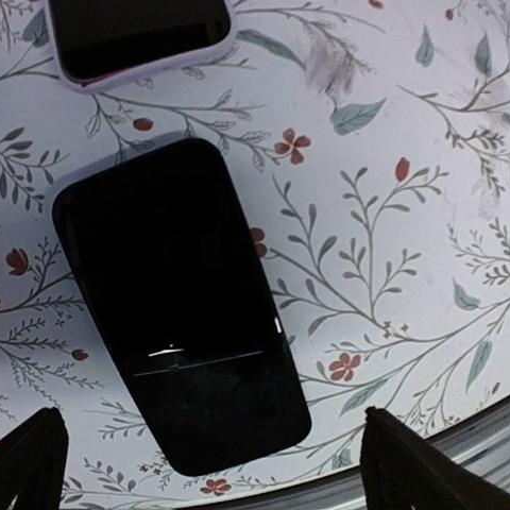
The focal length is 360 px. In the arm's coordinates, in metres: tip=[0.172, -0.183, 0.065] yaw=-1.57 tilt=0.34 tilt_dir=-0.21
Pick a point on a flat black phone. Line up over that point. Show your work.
Flat black phone: pixel (177, 308)
Going straight down, the gripper lands at: (203, 360)
Gap right in the image ≈ -0.010 m
Gap up in the image ≈ 0.023 m
Image right, in the arm's axes = (cos(yaw), sin(yaw)) = (cos(-1.57), sin(-1.57)) = (0.001, -1.000)
Image up, in the arm's axes = (-sin(yaw), cos(yaw)) = (1.000, 0.001)
Move = gap right · image right + gap up · image up = -0.010 · (0.001, -1.000) + 0.023 · (1.000, 0.001) = (0.023, 0.010) m
Target = tip + move = (0.172, -0.183) + (0.023, 0.010) = (0.195, -0.173) m
Length of the move = √(0.023² + 0.010²) = 0.025 m
Lined up to begin with (within 0.02 m)? 0.025 ≥ 0.02, so no
